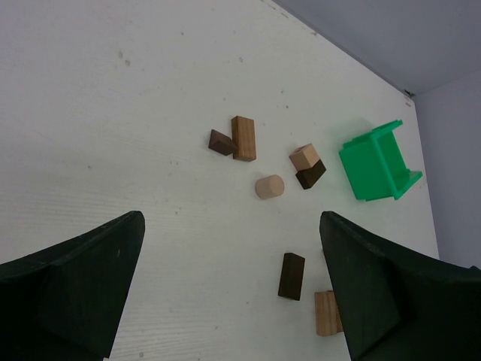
Q1. Looking at this image, which object is farther from the gripper's fingertips: the cylinder at pixel (269, 187) or the tan cube at pixel (304, 157)?
A1. the tan cube

Q2. The small dark block at pixel (293, 265) to the right of the gripper? Answer yes or no.
A2. yes

Q3. For the small dark block at pixel (293, 265) to reach the cylinder at pixel (269, 187), which vertical direction in the image does it need to move?
A3. up

